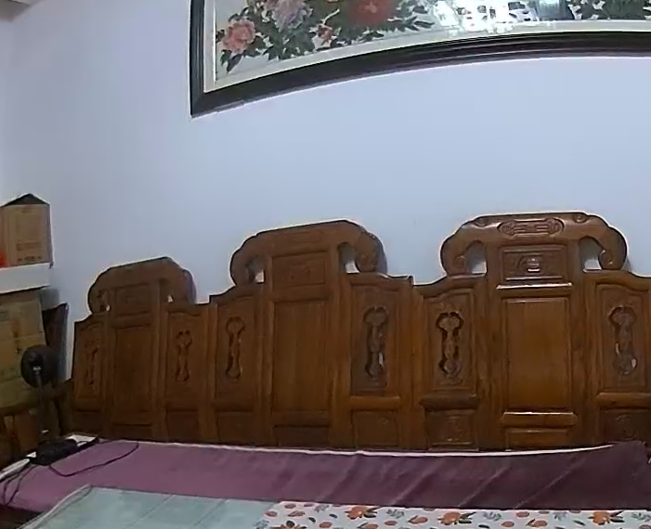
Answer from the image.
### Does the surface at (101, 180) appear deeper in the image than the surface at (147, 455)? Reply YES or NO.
YES

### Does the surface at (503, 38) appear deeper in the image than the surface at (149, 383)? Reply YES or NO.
NO

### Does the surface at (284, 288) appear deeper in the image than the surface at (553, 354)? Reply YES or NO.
YES

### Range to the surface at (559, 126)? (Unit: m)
1.53 m

